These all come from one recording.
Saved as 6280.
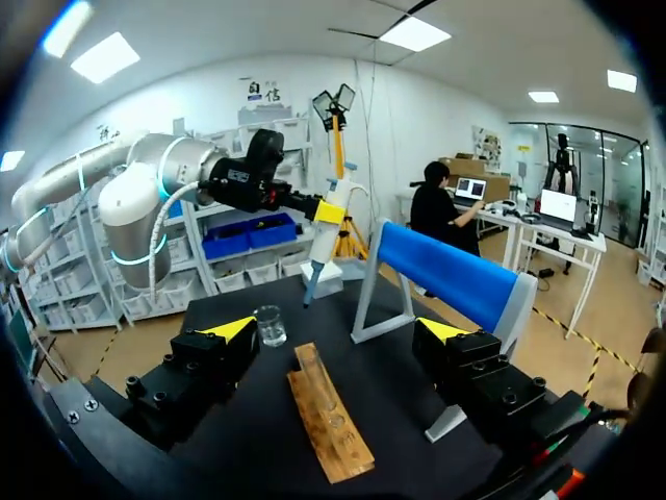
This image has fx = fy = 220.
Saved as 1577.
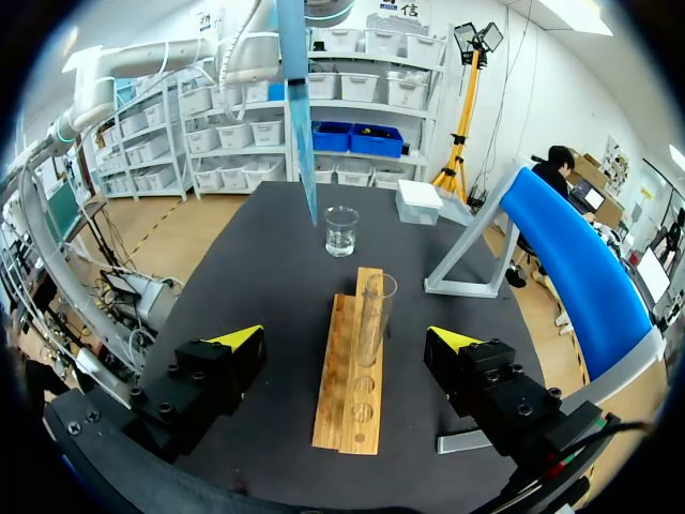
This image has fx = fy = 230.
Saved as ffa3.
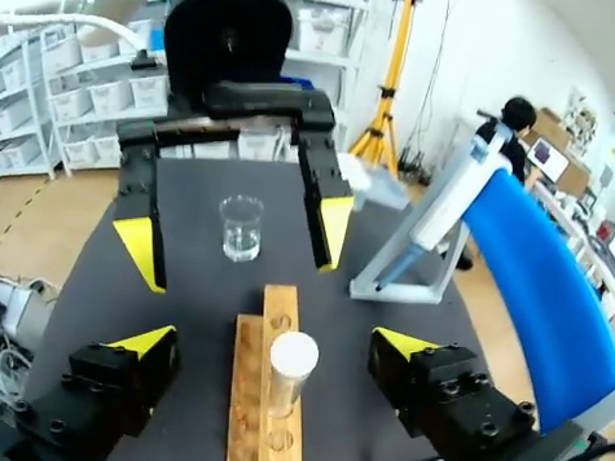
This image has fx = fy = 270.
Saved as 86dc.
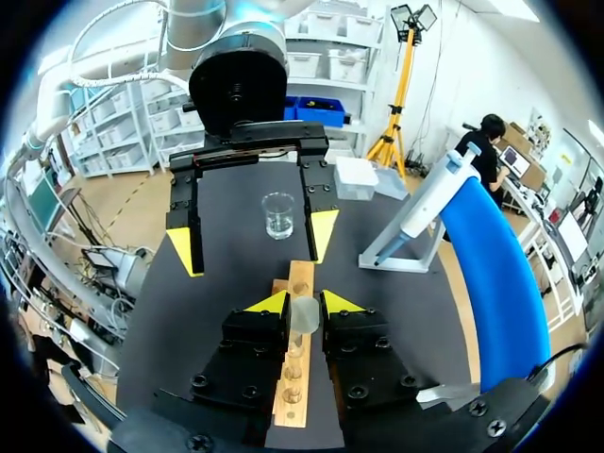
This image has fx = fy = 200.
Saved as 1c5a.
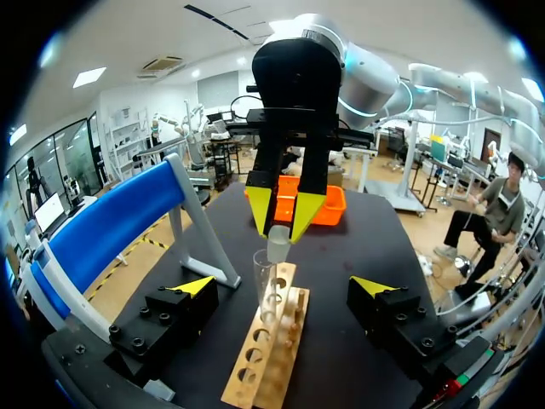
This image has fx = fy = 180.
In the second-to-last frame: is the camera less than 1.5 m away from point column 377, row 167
yes
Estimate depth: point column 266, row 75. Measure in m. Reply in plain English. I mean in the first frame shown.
Around 1.83 m.
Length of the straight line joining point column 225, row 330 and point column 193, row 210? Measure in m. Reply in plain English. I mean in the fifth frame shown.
0.22 m or so.
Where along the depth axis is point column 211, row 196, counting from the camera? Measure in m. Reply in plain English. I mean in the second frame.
2.13 m from the camera.
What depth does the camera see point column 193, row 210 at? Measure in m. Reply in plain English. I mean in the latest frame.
I'd say 0.27 m.
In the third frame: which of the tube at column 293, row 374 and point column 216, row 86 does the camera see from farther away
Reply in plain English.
That's point column 216, row 86.
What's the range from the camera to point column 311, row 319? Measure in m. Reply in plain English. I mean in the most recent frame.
It's roughly 0.29 m from the lens.
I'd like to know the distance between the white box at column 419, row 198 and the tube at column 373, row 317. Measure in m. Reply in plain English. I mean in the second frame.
Close to 0.46 m.
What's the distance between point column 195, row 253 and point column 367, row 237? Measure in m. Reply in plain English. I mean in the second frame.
About 1.58 m, straight-line.
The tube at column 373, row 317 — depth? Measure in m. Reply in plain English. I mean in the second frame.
Close to 0.15 m.
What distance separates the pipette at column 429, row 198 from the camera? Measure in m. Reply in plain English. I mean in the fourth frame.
About 0.20 m from the camera.
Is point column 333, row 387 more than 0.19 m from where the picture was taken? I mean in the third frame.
yes
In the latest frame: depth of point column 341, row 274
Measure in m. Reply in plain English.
0.37 m, roughly.
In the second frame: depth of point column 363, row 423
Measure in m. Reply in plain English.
0.16 m or so.
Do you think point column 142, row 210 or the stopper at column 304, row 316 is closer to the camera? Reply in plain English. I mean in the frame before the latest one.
Looks like the stopper at column 304, row 316.
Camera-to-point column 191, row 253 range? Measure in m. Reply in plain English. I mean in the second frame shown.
It's about 1.49 m away.
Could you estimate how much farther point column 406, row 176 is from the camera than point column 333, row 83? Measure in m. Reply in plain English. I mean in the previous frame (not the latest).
Around 0.79 m deeper.
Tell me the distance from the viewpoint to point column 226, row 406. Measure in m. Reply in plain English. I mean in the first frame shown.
Somewhere near 0.29 m.
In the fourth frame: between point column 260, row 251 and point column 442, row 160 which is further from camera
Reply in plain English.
Point column 260, row 251 is further away.
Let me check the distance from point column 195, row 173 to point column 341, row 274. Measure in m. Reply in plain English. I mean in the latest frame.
approx 2.63 m
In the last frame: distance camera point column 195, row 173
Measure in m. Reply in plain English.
Roughly 2.46 m from the viewpoint.
